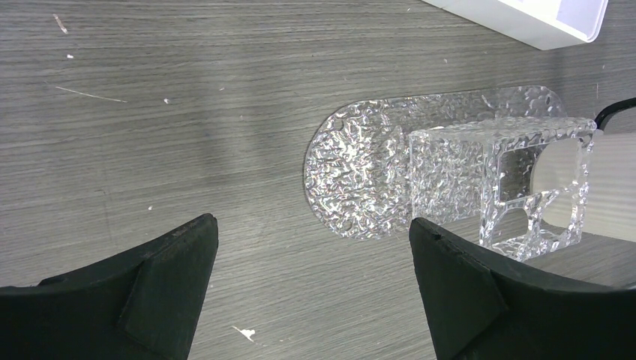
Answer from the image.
Query: Relative to the gripper, how far over to the left or right is the white compartmented organizer @ [550, 24]? Give it in centimeters. Leave out the unit. Use signs: + is right.
Result: 18.9
Query: How far forward of the tool tip is the white compartmented organizer @ [550, 24], along the tool axis? Give it in centimeters. Leave out the unit.
Result: 17.9
